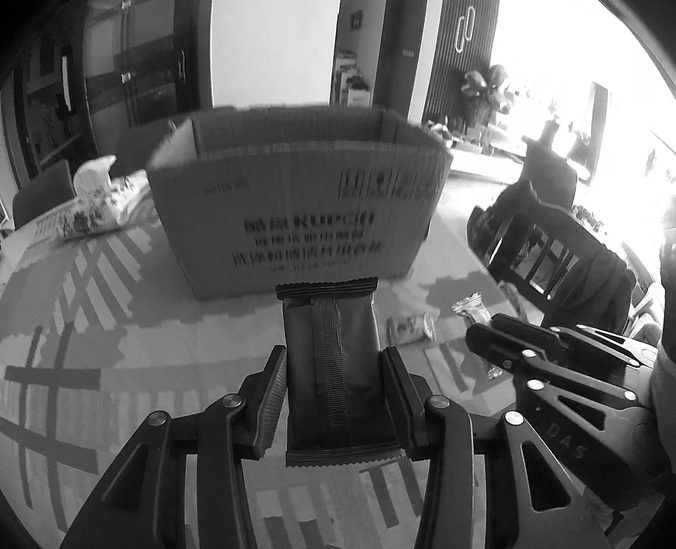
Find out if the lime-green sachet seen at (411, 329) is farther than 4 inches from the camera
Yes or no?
yes
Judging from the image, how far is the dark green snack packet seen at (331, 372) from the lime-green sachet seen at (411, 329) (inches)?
It comes to 5.3 inches.
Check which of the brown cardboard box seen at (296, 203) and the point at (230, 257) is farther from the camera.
The point at (230, 257) is the farther one.
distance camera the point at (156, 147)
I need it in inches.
It's roughly 18.7 inches from the lens.
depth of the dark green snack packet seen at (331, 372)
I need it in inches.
4.4 inches or so.
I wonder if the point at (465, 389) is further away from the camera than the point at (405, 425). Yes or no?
yes
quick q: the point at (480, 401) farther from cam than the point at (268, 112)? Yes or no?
no
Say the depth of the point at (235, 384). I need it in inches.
About 7.5 inches.
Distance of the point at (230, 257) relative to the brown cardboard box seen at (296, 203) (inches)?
About 2.9 inches apart.
